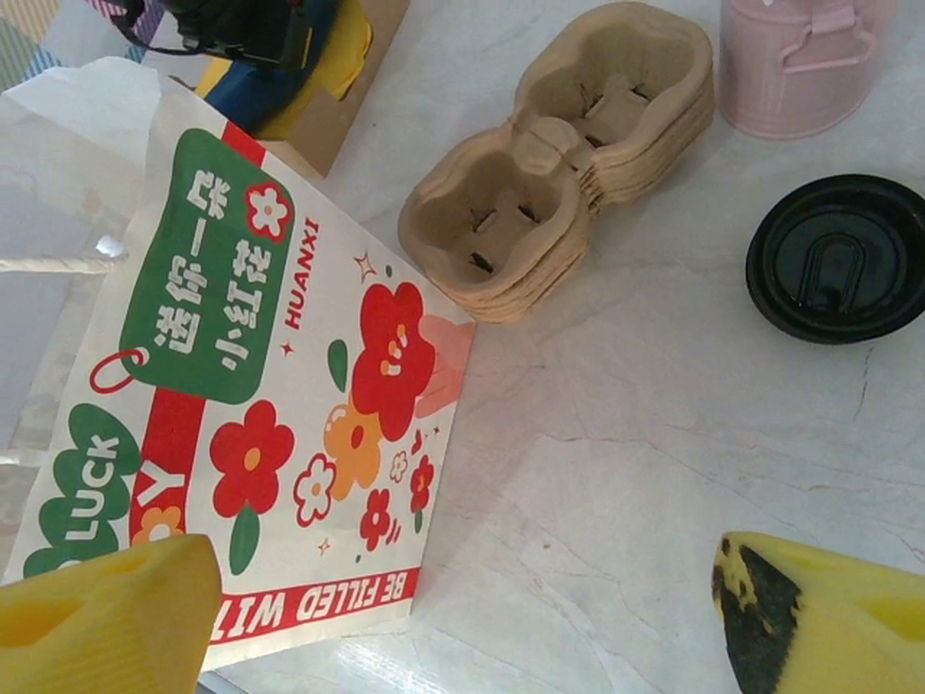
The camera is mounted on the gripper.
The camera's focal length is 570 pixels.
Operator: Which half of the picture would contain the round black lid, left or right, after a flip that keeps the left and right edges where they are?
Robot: Right
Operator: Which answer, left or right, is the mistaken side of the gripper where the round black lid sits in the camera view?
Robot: Left
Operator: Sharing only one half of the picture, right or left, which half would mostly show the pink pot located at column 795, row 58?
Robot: Right
